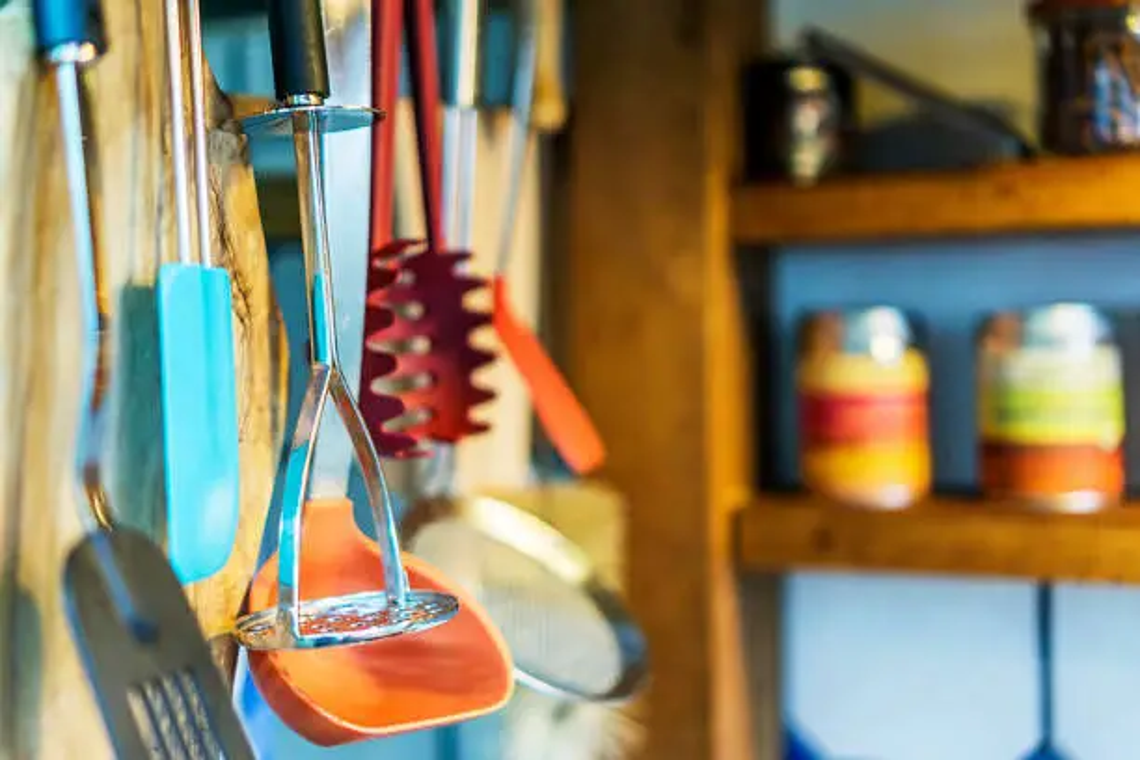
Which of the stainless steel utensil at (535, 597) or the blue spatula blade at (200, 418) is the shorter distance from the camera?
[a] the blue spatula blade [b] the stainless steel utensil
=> a
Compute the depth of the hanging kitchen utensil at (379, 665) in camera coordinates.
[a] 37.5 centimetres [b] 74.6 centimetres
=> b
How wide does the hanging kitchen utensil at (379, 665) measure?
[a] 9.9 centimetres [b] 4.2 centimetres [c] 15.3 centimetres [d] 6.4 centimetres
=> a
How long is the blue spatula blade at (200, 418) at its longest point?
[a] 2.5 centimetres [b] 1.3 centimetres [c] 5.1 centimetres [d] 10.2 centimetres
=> d
